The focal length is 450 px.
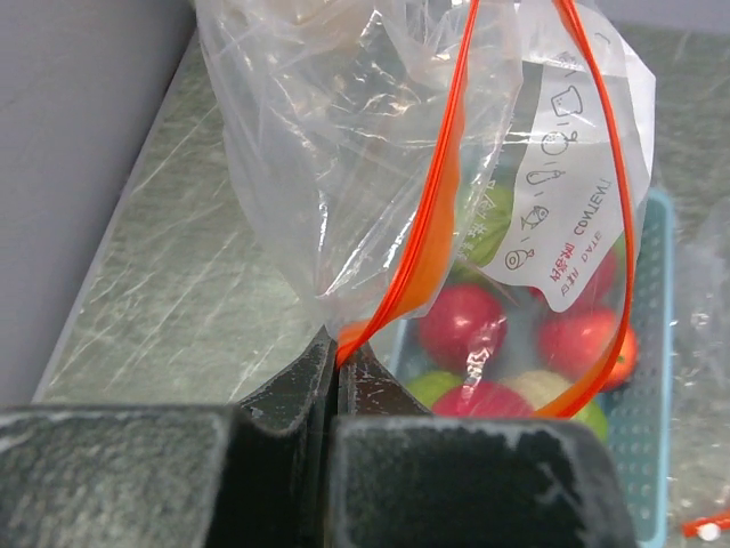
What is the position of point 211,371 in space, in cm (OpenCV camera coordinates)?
(-14.5, 9.0, 42.3)

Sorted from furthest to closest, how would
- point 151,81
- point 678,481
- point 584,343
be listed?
1. point 151,81
2. point 678,481
3. point 584,343

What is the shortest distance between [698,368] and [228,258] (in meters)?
0.47

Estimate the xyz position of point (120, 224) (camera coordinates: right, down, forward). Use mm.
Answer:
(-263, -57, 479)

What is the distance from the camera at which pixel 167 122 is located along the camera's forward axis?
1.727 ft

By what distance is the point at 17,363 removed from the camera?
1.390ft

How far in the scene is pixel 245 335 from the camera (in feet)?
1.43

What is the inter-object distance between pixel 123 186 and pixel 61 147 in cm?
10.3

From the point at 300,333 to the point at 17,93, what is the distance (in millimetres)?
319

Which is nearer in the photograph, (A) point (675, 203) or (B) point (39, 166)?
(B) point (39, 166)

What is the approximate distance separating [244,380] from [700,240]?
0.49m

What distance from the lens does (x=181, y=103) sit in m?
0.54

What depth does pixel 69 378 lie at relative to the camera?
422mm

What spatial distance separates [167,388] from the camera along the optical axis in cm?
41.8

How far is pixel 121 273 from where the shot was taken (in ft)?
1.51

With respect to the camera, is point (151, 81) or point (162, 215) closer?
point (162, 215)

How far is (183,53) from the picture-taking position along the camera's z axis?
602 millimetres

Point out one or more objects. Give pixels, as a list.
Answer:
- zip-top bag (342, 148)
- food (462, 324)
